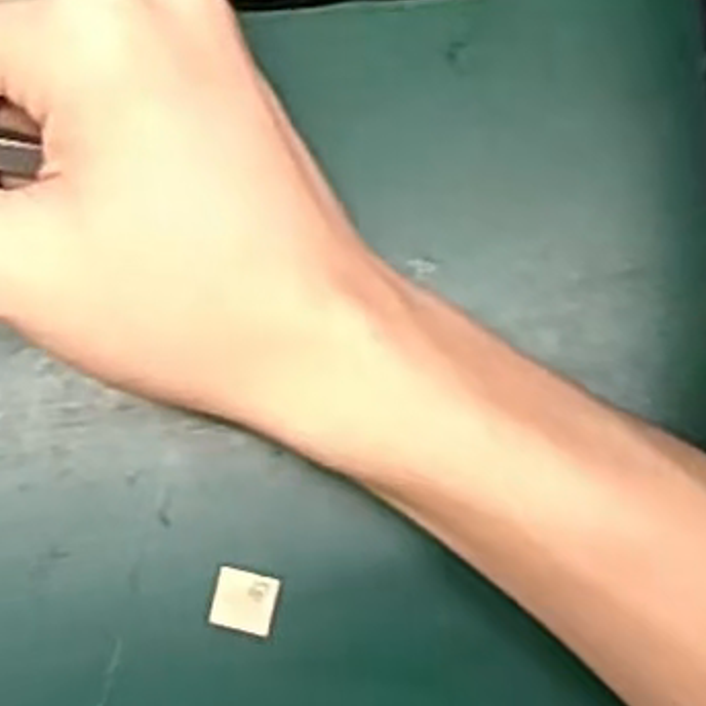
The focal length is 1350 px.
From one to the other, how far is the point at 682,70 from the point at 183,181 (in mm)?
144

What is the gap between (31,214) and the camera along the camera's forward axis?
295 millimetres

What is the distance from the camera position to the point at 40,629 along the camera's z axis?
350mm

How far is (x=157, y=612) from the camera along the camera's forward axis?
0.352 meters

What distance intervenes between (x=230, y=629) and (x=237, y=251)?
11.0 cm

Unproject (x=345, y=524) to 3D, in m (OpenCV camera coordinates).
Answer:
(-0.002, 0.045, 0.351)

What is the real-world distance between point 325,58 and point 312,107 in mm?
13

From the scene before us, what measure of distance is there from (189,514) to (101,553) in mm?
26

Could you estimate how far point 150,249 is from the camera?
29.5cm

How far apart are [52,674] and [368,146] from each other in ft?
0.535

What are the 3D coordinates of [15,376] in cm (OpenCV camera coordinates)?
(-9.1, 0.6, 35.8)

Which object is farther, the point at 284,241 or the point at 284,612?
the point at 284,612

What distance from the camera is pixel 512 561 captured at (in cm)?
31.2

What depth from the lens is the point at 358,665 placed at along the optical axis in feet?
1.145

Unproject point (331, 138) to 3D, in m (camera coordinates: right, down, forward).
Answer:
(-0.006, -0.056, 0.366)

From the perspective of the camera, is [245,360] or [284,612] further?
[284,612]

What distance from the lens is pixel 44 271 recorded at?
0.969 feet

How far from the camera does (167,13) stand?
0.289 meters

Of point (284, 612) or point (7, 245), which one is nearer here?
point (7, 245)

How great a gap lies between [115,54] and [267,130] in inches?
1.56

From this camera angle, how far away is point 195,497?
35.4 centimetres
